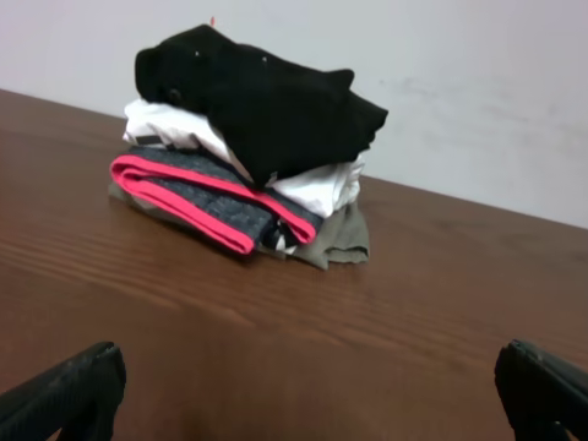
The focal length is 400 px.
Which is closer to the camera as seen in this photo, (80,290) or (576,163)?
(80,290)

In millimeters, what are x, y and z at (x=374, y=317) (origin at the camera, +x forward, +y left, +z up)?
(351, -72, -87)

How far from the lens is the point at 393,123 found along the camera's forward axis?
571 millimetres

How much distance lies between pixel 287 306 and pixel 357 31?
1.248ft

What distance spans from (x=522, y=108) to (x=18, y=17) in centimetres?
71.8

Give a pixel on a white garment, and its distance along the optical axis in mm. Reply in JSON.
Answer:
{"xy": [322, 184], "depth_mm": 353}

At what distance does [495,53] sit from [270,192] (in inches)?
14.98

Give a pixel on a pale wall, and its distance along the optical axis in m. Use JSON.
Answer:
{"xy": [506, 74], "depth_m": 0.517}

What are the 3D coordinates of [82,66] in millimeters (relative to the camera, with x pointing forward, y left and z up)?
(597, 311, 227)

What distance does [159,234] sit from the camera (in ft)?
1.300

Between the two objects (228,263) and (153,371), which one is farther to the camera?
(228,263)

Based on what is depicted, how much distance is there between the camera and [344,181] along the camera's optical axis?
0.378m

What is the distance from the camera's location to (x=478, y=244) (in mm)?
499

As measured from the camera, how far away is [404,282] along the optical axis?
1.323 feet

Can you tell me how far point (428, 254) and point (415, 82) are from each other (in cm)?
24.5

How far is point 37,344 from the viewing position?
0.271 meters

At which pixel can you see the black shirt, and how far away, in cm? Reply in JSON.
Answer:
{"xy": [261, 104], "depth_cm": 32.8}

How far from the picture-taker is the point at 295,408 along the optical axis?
10.45 inches

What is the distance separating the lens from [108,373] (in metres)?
0.090

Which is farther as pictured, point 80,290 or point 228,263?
point 228,263
